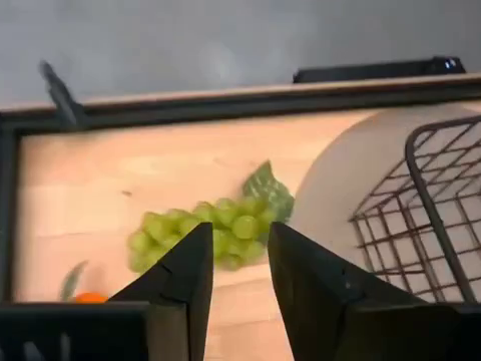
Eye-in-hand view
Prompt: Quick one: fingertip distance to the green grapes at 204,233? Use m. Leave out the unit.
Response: 0.020

